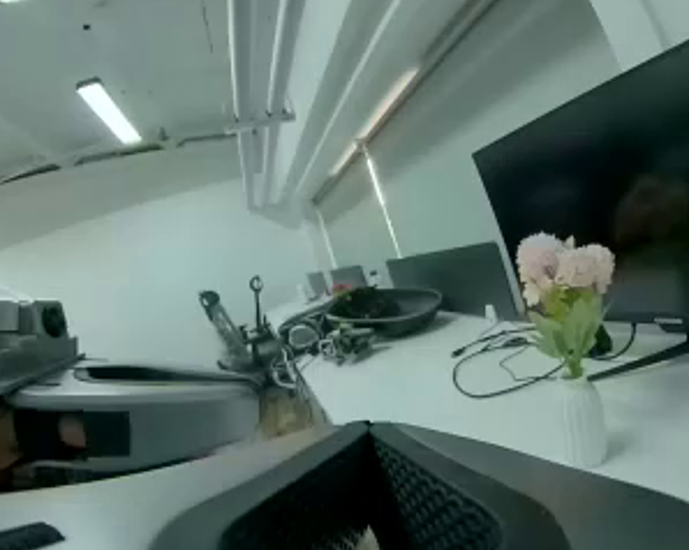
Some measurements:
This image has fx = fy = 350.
Distance of the spot at [572, 70] from the lens?
It's 73.0 centimetres away.

Distance of the spot at [667, 320] from the lens?
It's 39.1 centimetres away.

Distance of the spot at [320, 40] from the lens?
It's 144.5 centimetres away.

Distance of the spot at [433, 273] from the lens?
It's 127.6 centimetres away.

Distance of the spot at [253, 350] from the lens?
It's 299.3 centimetres away.

Distance of the spot at [606, 345] from the lens?
It's 57.0 centimetres away.

What depth does the camera see the spot at [479, 454] at?
8.4 centimetres from the camera.

What's the distance between the spot at [606, 345] and the spot at [253, 350]?
Around 279.6 centimetres.

